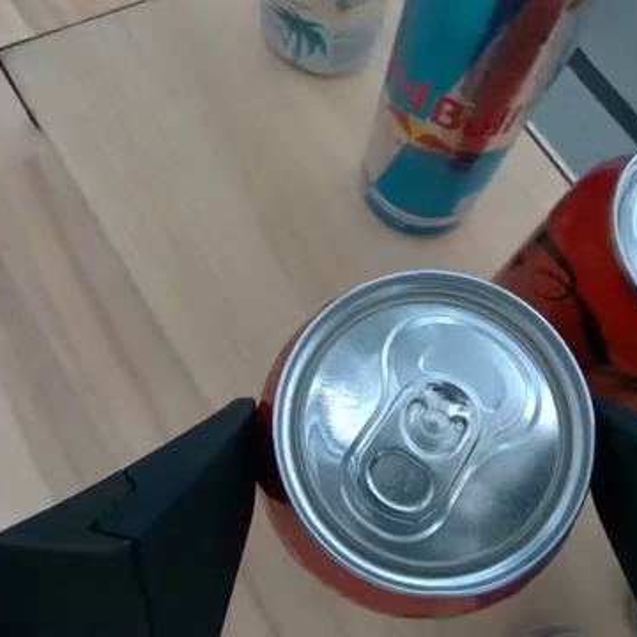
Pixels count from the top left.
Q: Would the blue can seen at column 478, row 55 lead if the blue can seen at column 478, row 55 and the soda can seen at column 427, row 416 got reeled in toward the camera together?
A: No
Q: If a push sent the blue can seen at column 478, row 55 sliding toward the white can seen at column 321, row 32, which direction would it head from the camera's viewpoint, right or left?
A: Left
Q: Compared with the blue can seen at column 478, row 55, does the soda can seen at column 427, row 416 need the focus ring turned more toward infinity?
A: No
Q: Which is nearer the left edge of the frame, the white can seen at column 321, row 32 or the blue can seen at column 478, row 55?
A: The white can
